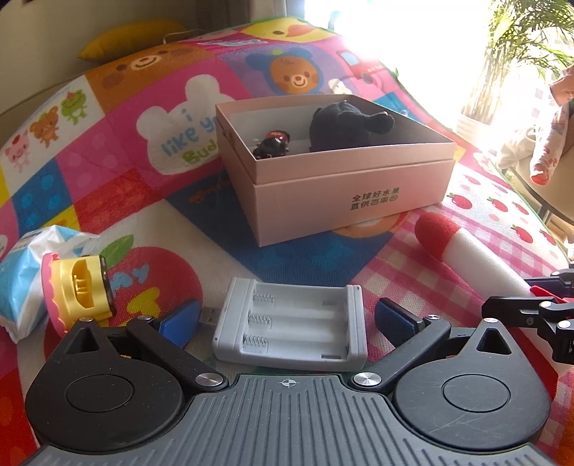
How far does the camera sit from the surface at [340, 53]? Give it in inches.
around 16.8 in
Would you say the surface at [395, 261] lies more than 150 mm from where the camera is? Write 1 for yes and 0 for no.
1
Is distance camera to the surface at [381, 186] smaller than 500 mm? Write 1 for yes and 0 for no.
1
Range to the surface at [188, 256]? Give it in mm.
around 192 mm
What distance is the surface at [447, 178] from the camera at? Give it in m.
around 0.229 m
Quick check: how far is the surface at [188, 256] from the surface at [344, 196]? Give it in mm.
around 125 mm
